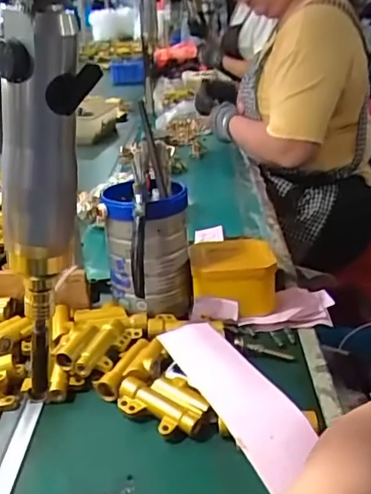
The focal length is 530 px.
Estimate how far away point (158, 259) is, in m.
0.585
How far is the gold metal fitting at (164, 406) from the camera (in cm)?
50.4
